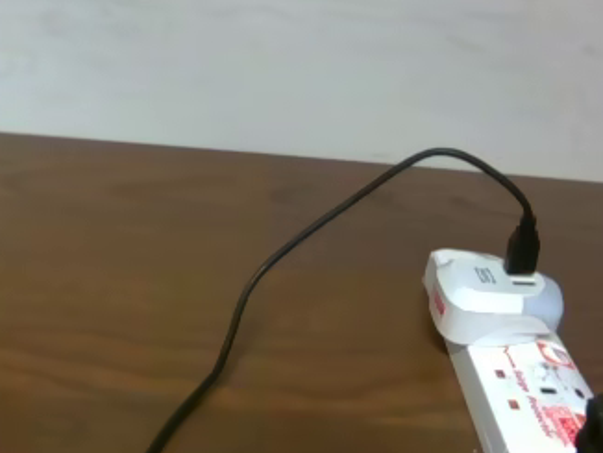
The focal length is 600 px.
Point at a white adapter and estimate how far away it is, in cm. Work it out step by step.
Pixel: (496, 311)
Edges: (468, 408), (577, 372)
Size in pixels = √((577 - 468)² + (408 - 372)²) = 115 px
Actual size ≈ 6.2 cm
Distance from the camera = focal length × actual size / size in pixels = 600 × 6.2 / 115 = 32.3 cm
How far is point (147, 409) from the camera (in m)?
0.32
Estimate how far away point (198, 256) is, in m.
0.45
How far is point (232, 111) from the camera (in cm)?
59.5
